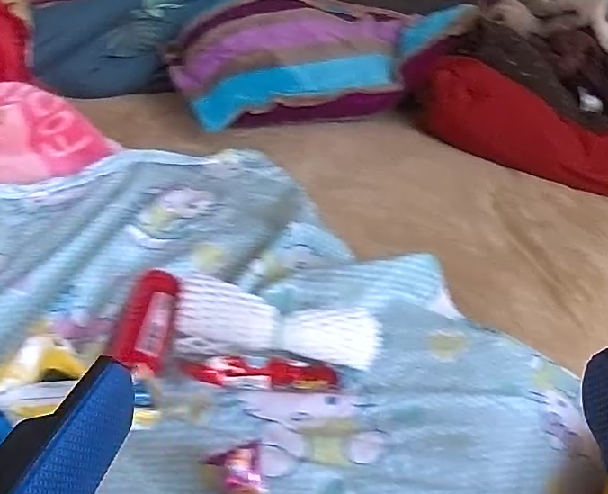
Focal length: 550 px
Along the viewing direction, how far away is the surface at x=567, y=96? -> 85.1cm
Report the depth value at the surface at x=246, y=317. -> 35.6cm
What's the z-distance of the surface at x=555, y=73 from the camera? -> 84.4cm
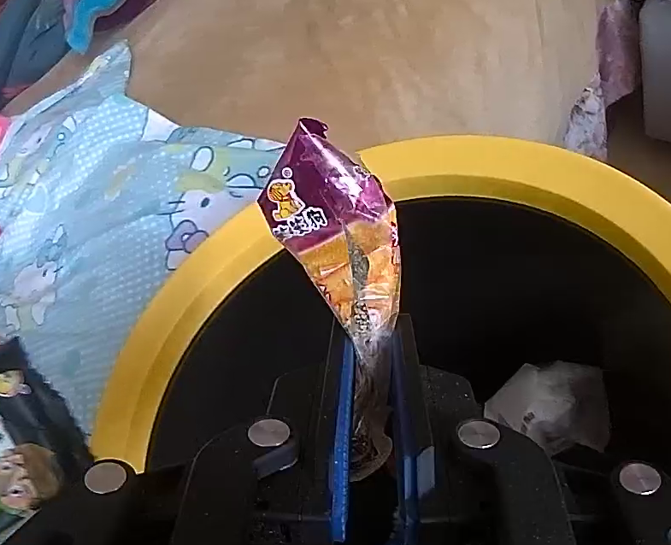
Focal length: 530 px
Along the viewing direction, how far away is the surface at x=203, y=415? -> 25.6cm
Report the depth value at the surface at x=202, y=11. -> 55.8cm
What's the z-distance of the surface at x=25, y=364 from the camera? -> 12.5cm
